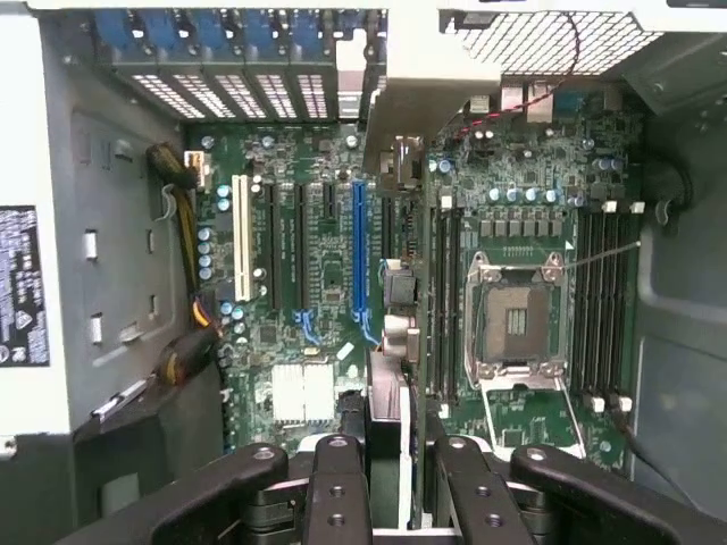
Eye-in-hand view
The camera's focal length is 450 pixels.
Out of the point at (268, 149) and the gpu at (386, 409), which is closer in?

The gpu at (386, 409).

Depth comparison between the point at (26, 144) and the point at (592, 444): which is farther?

The point at (592, 444).

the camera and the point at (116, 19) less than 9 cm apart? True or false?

False.

